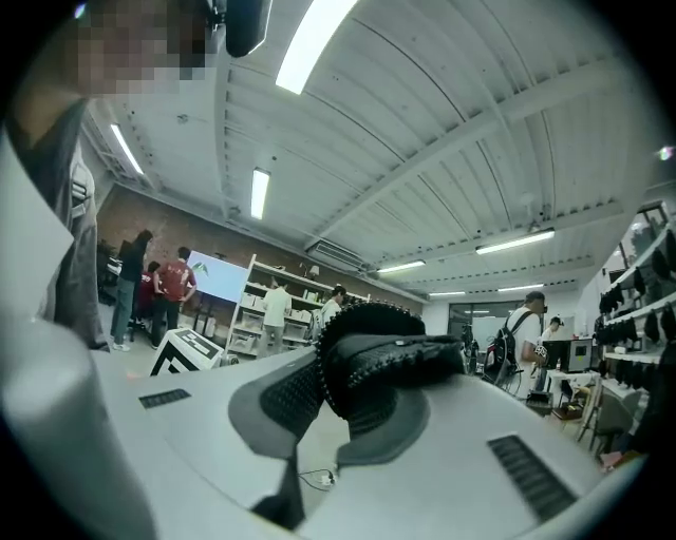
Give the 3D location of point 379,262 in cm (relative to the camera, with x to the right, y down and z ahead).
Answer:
(115.9, -12.2, 428.3)

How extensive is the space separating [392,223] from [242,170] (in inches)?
100.46

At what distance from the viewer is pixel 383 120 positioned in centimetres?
111.1

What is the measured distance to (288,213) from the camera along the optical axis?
117.02 inches

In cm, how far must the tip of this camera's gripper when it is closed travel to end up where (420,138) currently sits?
183.9

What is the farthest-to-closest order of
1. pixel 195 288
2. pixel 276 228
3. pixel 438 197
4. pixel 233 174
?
pixel 276 228
pixel 195 288
pixel 233 174
pixel 438 197

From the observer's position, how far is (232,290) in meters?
2.876

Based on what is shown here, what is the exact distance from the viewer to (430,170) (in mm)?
1470

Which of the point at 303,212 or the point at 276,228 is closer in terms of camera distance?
the point at 303,212

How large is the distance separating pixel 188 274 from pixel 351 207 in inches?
125.17

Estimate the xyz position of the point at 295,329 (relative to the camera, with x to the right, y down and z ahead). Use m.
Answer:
(-0.909, 1.362, 3.239)

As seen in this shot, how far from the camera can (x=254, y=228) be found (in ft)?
11.881

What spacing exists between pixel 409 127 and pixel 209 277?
3.865 metres

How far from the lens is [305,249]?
3.982 m

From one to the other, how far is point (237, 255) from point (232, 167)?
6.496ft

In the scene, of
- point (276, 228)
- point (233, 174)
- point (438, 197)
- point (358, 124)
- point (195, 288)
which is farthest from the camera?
point (276, 228)

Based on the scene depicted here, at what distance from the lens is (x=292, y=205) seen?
8.806 feet

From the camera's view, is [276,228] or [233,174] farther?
[276,228]

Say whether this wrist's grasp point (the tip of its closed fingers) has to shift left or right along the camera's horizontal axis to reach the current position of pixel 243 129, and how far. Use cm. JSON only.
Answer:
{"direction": "left", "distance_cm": 108.2}

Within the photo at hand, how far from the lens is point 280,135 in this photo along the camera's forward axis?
4.671 ft

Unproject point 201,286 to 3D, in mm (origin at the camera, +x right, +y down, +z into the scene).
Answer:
(-2687, 393, 2573)

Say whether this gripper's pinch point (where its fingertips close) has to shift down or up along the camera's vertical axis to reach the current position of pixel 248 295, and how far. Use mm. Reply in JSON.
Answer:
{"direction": "down", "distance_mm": 514}

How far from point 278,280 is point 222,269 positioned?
3.888 feet

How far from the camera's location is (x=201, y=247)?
9.537ft

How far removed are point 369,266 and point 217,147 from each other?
4148 millimetres

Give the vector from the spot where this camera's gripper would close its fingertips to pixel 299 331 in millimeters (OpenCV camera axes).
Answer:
(-818, 1366, 3163)

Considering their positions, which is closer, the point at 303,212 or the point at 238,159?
the point at 238,159
